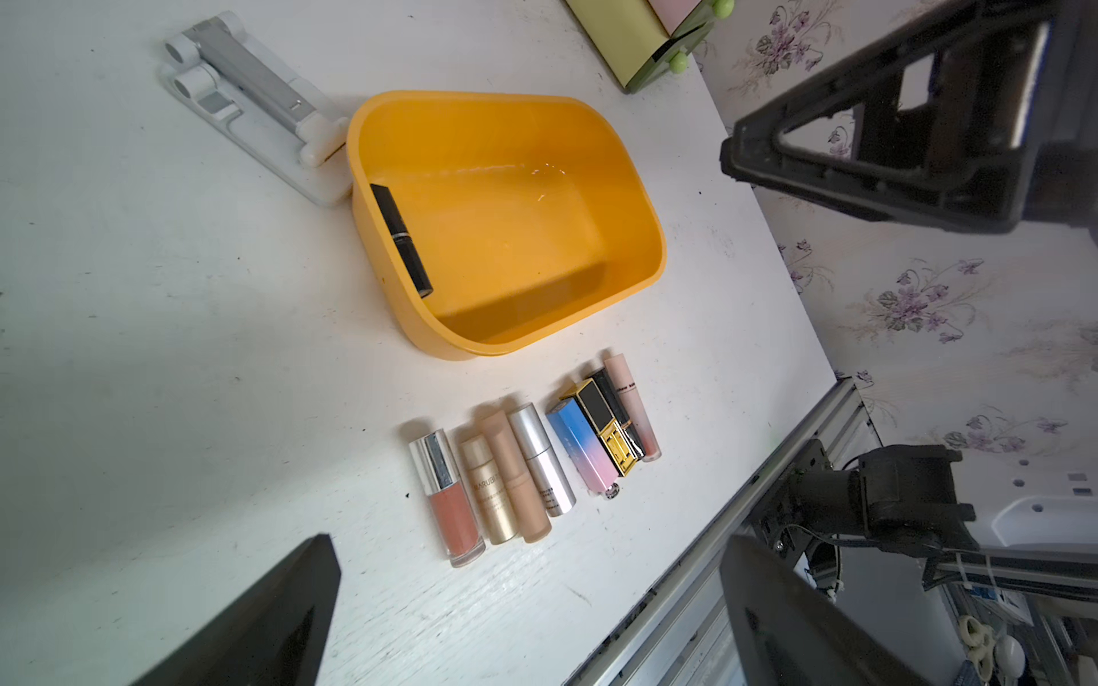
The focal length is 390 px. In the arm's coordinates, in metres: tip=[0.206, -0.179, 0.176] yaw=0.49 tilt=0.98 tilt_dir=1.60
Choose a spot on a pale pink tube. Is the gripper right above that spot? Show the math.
Pale pink tube: pixel (619, 373)
Going straight down, the gripper lands at: (386, 524)
Error right in the image ≈ 0.179 m
Error up in the image ≈ 0.108 m
Image right, in the arm's axes = (cos(yaw), sin(yaw)) = (cos(0.49), sin(0.49)) = (0.882, 0.471)
Image up, in the arm's axes = (-sin(yaw), cos(yaw)) = (-0.471, 0.882)
Move = error right * image right + error up * image up = 0.179 * (0.882, 0.471) + 0.108 * (-0.471, 0.882) = (0.107, 0.180) m
Goal = tip + move = (0.206, -0.179) + (0.107, 0.180) = (0.313, 0.001) m
Length of the move = sqrt(0.107^2 + 0.180^2) = 0.209 m
Lined up (within 0.02 m)? 0.209 >= 0.02, so no
